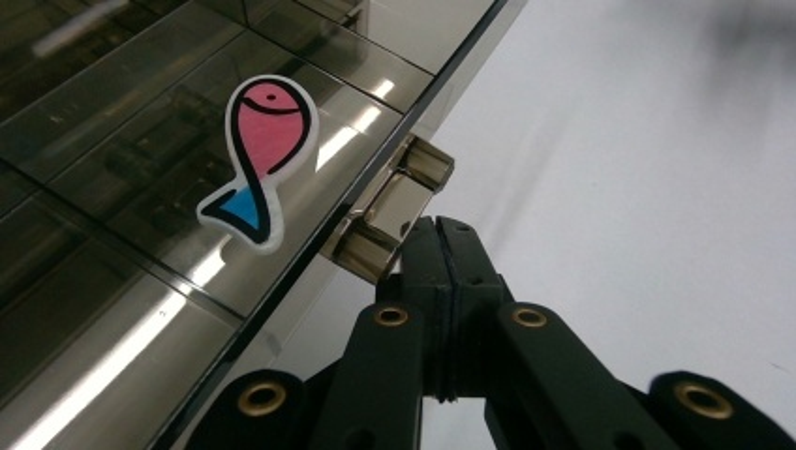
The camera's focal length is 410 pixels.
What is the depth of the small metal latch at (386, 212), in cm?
9.7
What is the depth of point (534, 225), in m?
0.188
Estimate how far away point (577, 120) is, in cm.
22.5
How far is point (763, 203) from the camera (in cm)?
21.5
